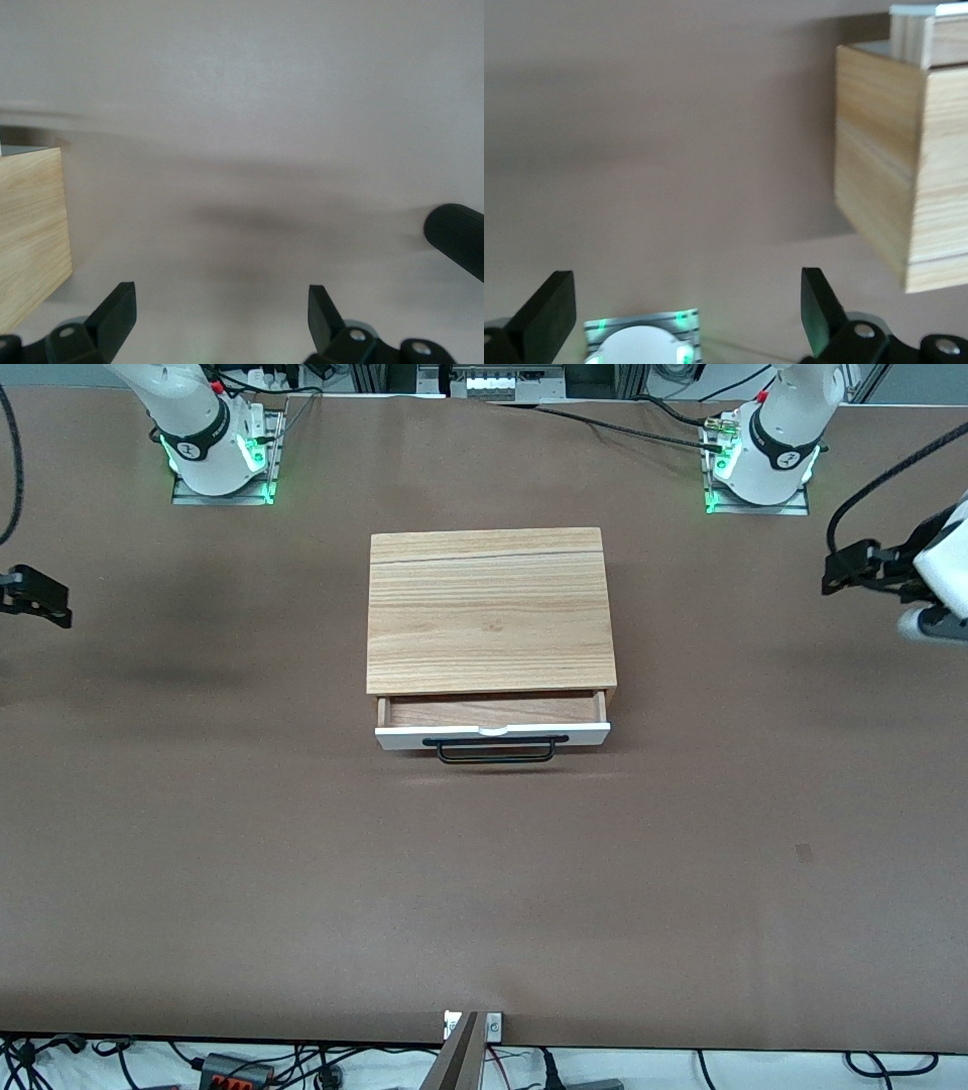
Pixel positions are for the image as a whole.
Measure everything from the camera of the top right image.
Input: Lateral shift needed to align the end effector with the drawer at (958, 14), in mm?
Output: 236 mm to the right
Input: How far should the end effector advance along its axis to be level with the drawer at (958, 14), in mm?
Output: approximately 201 mm
